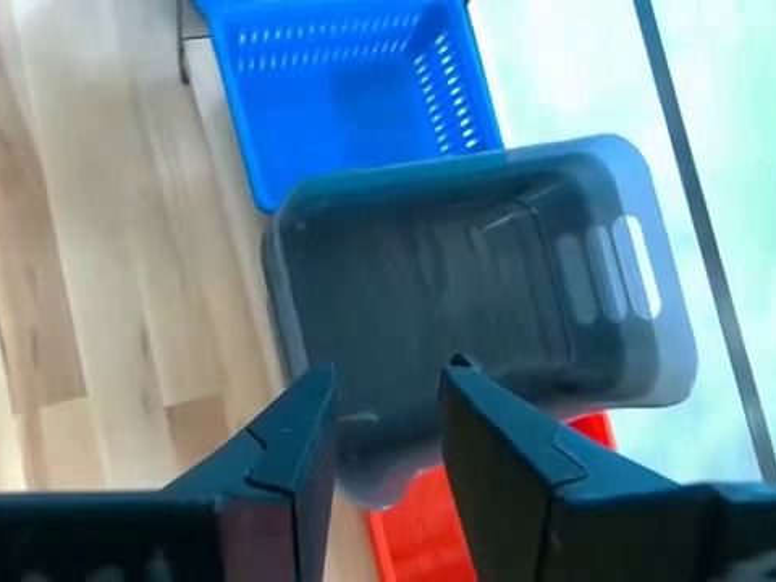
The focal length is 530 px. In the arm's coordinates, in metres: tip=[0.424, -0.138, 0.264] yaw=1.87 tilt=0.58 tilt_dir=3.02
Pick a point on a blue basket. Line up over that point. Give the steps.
Blue basket: pixel (358, 91)
Going straight down, the gripper lands at: (256, 380)
Error right in the picture ≈ 0.068 m
Error up in the picture ≈ 0.218 m
Picture right, in the arm's axes = (cos(yaw), sin(yaw)) = (cos(1.87), sin(1.87)) = (-0.295, 0.956)
Picture up, in the arm's axes = (-sin(yaw), cos(yaw)) = (-0.956, -0.295)
Move = error right · picture right + error up · picture up = 0.068 · (-0.295, 0.956) + 0.218 · (-0.956, -0.295) = (-0.228, 0.001) m
New position = tip + move = (0.424, -0.138) + (-0.228, 0.001) = (0.196, -0.137) m
Distance to move = √((-0.228)² + 0.001²) = 0.228 m
Already lined up (within 0.02 m)? 0.228 ≥ 0.02, so no
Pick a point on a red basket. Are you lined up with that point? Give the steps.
Red basket: pixel (416, 531)
Going straight down, the gripper lands at: (256, 380)
Error right in the picture ≈ 0.116 m
Error up in the picture ≈ -0.106 m
Picture right, in the arm's axes = (cos(yaw), sin(yaw)) = (cos(1.87), sin(1.87)) = (-0.295, 0.956)
Picture up, in the arm's axes = (-sin(yaw), cos(yaw)) = (-0.956, -0.295)
Move = error right · picture right + error up · picture up = 0.116 · (-0.295, 0.956) + (-0.106) · (-0.956, -0.295) = (0.067, 0.142) m
New position = tip + move = (0.424, -0.138) + (0.067, 0.142) = (0.491, 0.004) m
Distance to move = √(0.067² + 0.142²) = 0.157 m
Lined up (within 0.02 m)? 0.157 ≥ 0.02, so no
